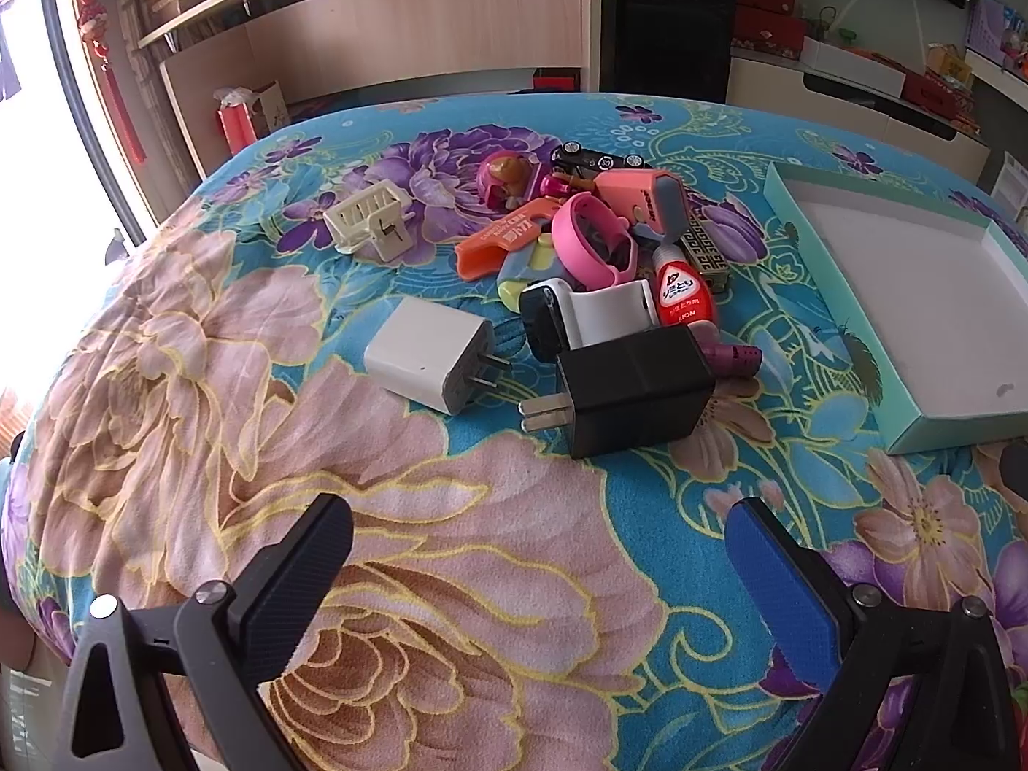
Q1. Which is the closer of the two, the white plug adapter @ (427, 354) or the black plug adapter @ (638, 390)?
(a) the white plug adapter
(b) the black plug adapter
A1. b

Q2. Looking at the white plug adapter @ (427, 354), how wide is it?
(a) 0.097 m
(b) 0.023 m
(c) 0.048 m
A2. c

